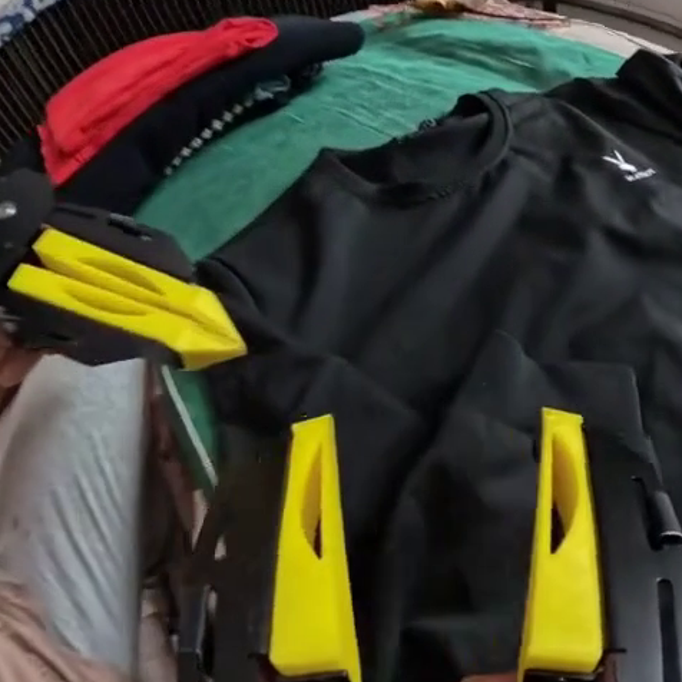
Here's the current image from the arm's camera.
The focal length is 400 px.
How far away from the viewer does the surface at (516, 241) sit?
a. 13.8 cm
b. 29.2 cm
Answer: b. 29.2 cm
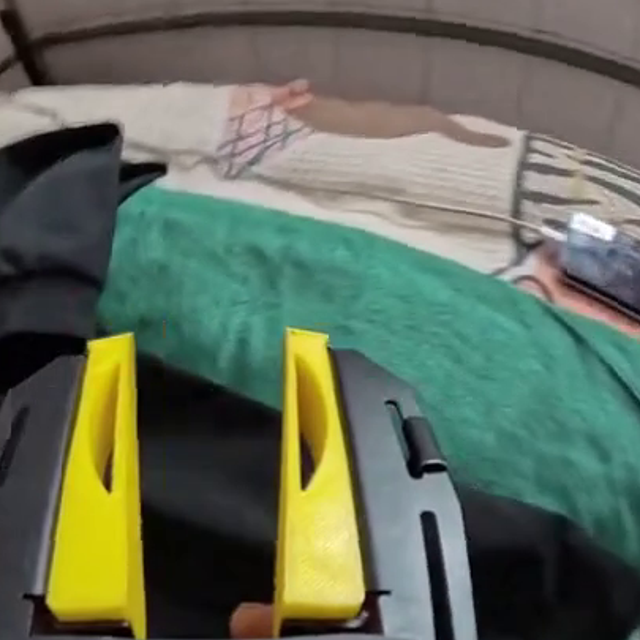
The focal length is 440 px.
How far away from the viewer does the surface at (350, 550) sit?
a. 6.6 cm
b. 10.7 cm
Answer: a. 6.6 cm
